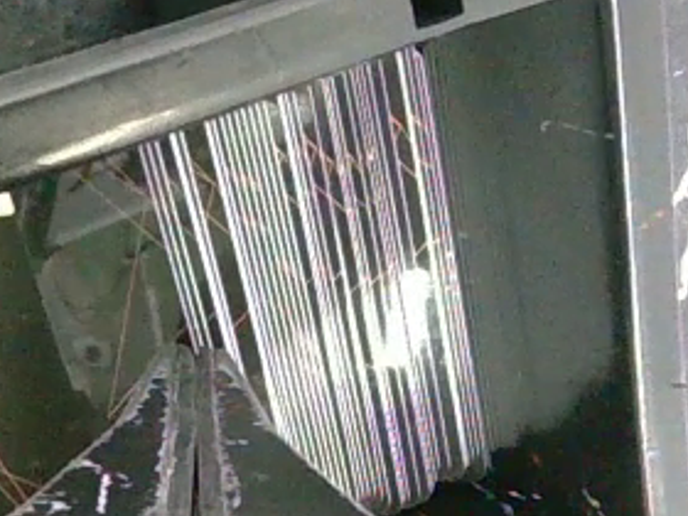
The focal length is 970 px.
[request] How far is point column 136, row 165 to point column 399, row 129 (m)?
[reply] It comes to 0.044 metres.
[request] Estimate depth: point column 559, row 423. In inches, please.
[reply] Close to 6.7 inches.
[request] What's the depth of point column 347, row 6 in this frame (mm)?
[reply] Point column 347, row 6 sits about 103 millimetres away.
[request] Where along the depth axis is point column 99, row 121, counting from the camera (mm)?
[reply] I'd say 94 millimetres.
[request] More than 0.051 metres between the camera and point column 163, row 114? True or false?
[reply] true
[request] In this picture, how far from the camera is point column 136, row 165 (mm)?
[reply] 152 millimetres from the camera.
